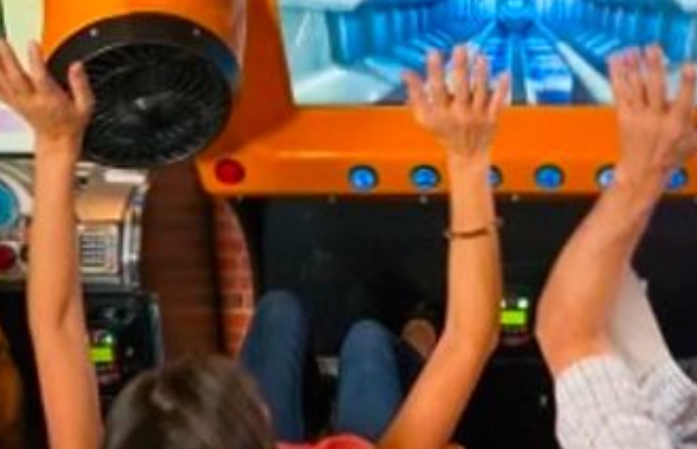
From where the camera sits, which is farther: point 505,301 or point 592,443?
point 505,301

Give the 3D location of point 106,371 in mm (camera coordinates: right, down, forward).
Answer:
(-529, 324, 3224)

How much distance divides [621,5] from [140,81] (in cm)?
91

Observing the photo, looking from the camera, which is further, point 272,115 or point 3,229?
point 3,229

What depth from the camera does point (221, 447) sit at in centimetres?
154

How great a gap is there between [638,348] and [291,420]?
26.4 inches

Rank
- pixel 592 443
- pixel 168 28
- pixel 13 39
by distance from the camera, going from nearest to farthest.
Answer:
pixel 592 443 < pixel 168 28 < pixel 13 39

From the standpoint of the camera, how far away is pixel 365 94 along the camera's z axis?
271cm

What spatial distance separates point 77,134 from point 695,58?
1.19 meters

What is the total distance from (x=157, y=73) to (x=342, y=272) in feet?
2.85

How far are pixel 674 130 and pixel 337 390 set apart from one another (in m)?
1.13

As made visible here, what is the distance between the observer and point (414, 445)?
1868 mm

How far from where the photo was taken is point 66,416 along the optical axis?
6.52ft

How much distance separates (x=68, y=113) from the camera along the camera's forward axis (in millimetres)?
2034

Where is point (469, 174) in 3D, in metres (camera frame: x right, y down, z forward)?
(0.16, -0.07, 1.88)

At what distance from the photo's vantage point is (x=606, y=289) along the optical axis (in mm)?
1802

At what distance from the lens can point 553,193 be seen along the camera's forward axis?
2.66 m

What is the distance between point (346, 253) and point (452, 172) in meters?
1.11

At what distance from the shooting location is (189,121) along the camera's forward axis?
233cm

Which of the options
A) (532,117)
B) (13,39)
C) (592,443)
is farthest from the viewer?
(13,39)

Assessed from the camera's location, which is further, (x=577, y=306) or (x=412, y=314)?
(x=412, y=314)

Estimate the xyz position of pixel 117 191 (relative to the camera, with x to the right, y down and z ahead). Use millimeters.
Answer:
(-509, -74, 3228)

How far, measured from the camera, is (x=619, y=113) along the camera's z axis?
5.75 ft
